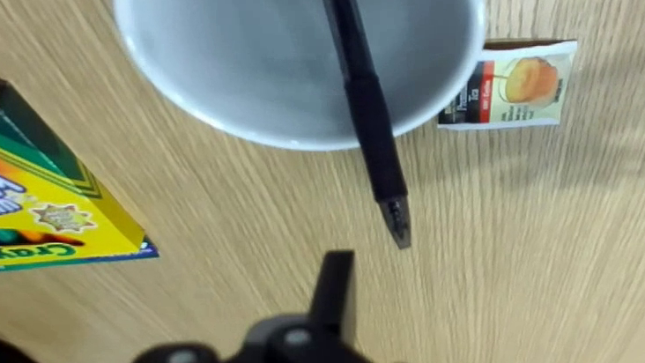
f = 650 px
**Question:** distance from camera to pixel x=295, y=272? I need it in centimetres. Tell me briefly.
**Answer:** 48.0 centimeters, roughly.

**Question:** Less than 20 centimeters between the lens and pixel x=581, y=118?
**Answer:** nope

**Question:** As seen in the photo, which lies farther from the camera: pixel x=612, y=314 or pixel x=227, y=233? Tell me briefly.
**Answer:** Pixel x=612, y=314, it's more distant.

